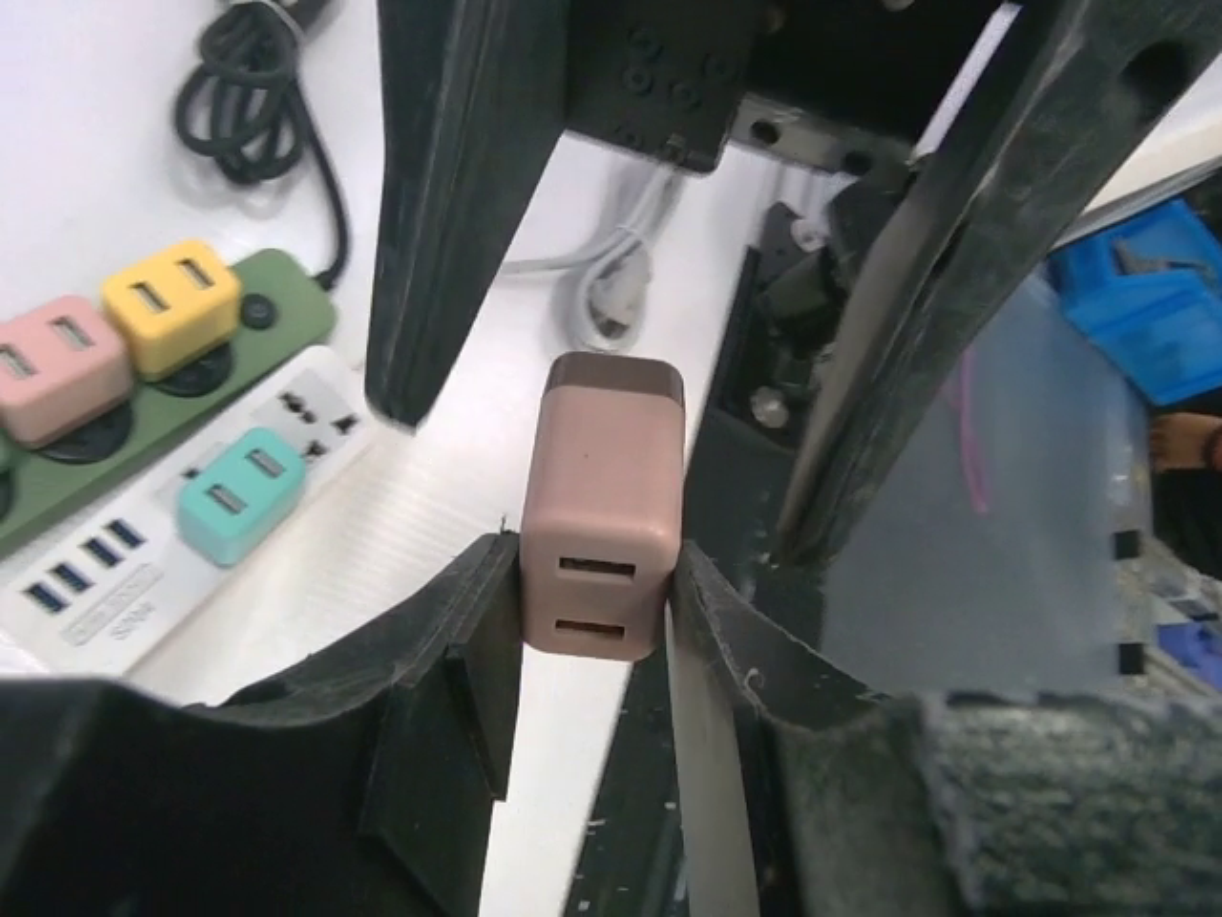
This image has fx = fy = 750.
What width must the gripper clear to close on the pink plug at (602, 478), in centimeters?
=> 2.5 centimeters.
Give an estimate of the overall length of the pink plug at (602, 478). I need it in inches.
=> 2.2 inches.
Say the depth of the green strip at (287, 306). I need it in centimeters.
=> 32.8 centimeters.
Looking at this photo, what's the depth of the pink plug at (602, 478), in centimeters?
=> 12.3 centimeters.
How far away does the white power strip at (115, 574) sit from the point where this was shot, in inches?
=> 10.6 inches.
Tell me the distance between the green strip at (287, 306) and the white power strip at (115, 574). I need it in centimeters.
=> 13.0 centimeters.
